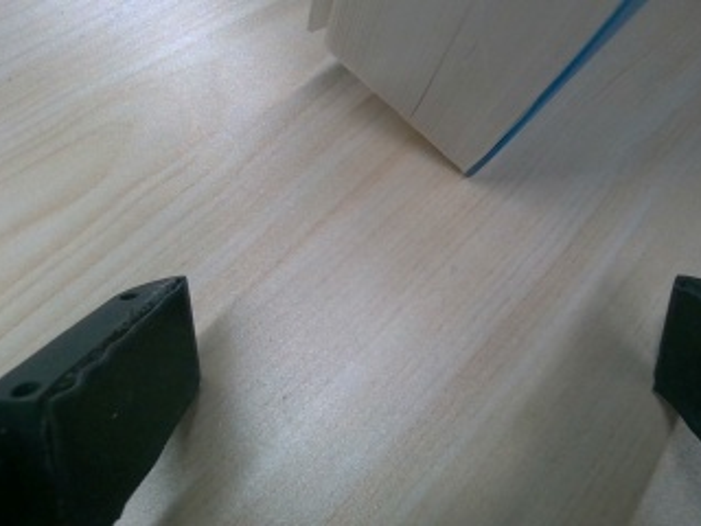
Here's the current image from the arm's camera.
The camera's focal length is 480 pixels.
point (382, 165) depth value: 12.5 centimeters
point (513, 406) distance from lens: 9.6 centimeters
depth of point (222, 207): 12.2 centimeters
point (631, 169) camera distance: 12.0 centimeters
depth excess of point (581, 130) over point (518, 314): 2.3 centimeters
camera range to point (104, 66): 14.7 centimeters
